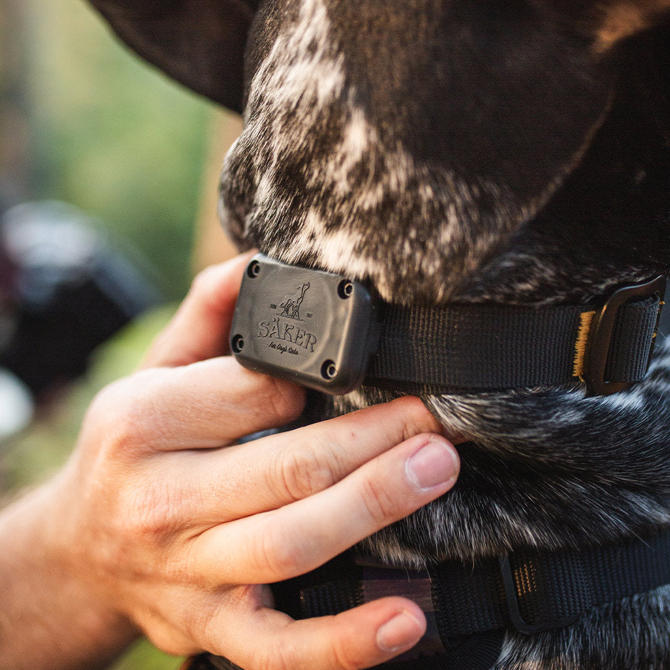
The longest visible dimension of the collar buckle at (607, 331) is 0.04 m.
Along the camera's viewing axis, the collar buckle at (607, 331) is 0.28 m out.
